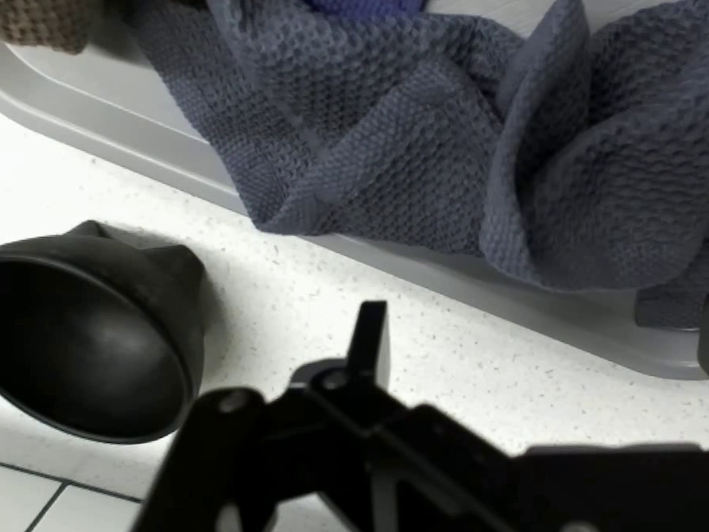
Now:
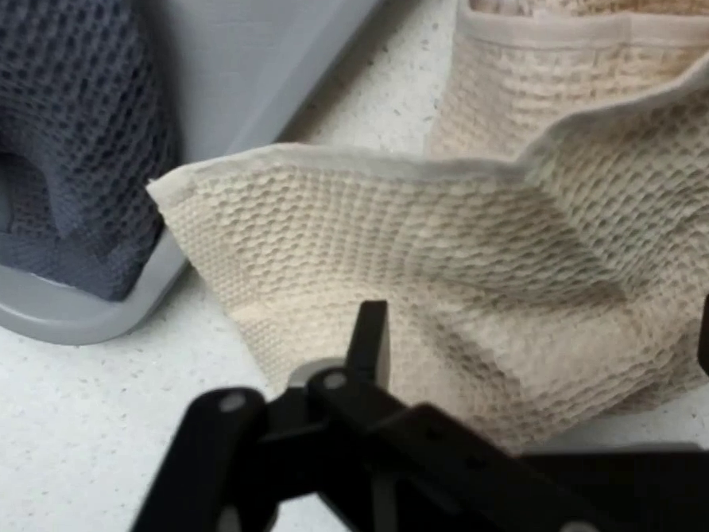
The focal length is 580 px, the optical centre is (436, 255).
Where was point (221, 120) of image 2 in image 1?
out of view
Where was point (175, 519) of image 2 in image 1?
on the gripper
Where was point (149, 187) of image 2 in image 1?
out of view
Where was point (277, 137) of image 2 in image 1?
out of view
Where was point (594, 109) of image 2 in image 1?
out of view
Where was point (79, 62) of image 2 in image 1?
out of view
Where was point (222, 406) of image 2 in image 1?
on the gripper
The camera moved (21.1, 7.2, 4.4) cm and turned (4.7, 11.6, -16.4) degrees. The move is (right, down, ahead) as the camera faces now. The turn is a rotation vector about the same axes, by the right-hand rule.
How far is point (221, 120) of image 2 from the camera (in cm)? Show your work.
Match in image 1: out of view, so can't triangulate
Depth by eye ≈ 21.1 cm
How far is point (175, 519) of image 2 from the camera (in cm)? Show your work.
Match in image 1: it moves with the camera, so can't triangulate
Depth by eye ≈ 7.8 cm
